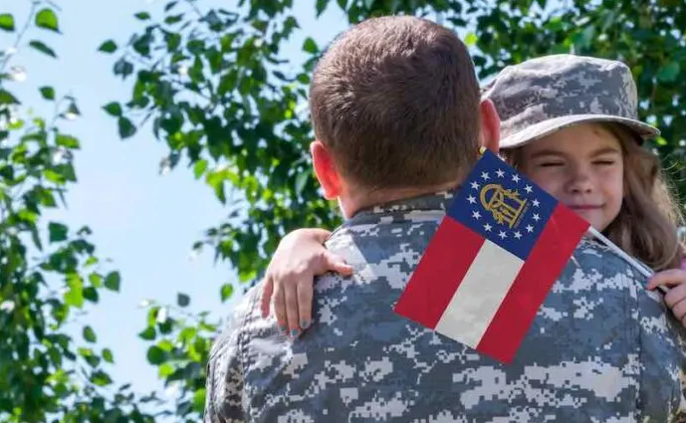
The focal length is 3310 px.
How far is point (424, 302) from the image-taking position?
3.49 metres

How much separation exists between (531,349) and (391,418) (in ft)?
0.53

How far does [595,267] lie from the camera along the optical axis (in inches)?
140

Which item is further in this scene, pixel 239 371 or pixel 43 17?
pixel 43 17

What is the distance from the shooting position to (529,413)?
3411mm

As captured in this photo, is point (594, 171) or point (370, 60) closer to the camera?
point (370, 60)

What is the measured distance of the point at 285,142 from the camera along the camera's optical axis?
10.7m

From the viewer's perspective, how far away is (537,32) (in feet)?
36.7

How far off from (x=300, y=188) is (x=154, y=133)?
0.50 m

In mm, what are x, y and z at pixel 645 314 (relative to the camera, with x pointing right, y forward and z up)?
(324, 3544, -110)

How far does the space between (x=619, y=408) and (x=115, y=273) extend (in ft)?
24.3

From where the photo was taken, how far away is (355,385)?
346 centimetres

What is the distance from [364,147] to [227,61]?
7252 millimetres

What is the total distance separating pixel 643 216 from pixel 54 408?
609 cm

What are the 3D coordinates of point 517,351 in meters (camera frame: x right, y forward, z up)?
(0.18, 3.45, -0.15)

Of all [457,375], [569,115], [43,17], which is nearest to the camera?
[457,375]

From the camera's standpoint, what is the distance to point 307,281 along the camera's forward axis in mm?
3548

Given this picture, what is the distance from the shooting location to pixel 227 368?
3.66 m

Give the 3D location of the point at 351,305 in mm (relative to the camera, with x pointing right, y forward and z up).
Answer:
(10, 3517, -99)

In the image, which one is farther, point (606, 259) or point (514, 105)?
point (514, 105)

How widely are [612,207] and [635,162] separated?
0.18m

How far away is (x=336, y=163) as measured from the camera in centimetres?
363

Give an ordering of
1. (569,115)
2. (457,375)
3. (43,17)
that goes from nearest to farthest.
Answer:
(457,375) < (569,115) < (43,17)
